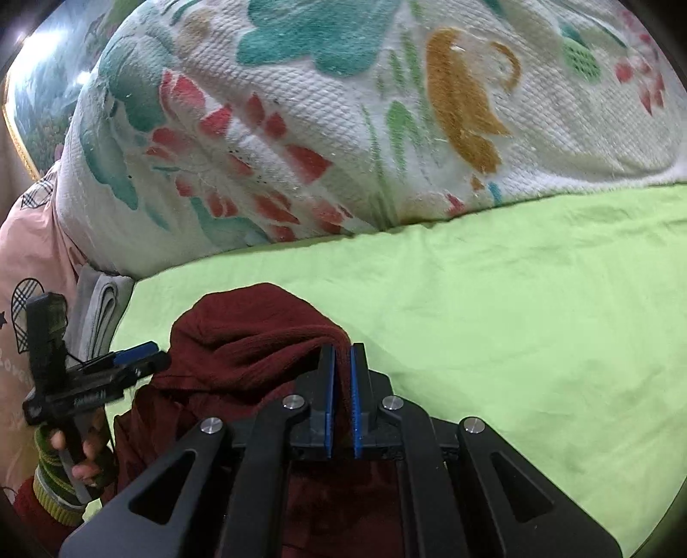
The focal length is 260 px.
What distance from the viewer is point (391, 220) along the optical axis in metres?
0.235

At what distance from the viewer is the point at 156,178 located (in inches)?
9.31

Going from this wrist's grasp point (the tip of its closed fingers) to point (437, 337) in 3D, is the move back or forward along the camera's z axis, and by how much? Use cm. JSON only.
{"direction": "forward", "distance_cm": 2.9}

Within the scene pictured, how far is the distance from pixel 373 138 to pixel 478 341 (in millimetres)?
163

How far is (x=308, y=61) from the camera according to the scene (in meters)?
0.148

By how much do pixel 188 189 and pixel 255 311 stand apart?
0.663 ft

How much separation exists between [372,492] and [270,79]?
27.0 centimetres

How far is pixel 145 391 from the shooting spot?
0.161 m

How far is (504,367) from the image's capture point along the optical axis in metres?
0.128

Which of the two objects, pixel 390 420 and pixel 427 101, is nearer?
pixel 390 420

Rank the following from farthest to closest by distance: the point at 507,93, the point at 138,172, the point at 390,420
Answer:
the point at 138,172 → the point at 507,93 → the point at 390,420

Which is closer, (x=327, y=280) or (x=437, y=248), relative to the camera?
(x=437, y=248)

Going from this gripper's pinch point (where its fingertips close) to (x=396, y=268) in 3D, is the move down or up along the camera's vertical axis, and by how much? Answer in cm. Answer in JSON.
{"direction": "up", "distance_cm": 4.9}

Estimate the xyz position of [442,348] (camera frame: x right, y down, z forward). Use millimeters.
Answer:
(63, 40, 153)

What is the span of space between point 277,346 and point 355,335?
0.077 m

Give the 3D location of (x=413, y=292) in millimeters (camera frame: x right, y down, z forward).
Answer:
(53, 6, 187)

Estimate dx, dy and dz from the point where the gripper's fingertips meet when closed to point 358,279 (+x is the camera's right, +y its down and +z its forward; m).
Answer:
(0.014, -0.040, 0.088)

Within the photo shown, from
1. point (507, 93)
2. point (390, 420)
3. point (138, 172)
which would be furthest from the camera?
point (138, 172)

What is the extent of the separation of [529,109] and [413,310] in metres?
0.195

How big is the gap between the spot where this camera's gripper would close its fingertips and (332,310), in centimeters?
8.5

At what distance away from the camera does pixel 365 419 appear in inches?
2.80

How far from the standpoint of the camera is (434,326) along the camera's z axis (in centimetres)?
16.3

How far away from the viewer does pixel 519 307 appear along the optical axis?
0.142 meters

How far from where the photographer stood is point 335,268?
0.235 m

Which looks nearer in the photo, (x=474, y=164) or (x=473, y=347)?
(x=473, y=347)

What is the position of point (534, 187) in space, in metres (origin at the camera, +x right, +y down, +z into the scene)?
(0.166, -0.082, 0.171)

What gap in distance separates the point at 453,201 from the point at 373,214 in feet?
0.240
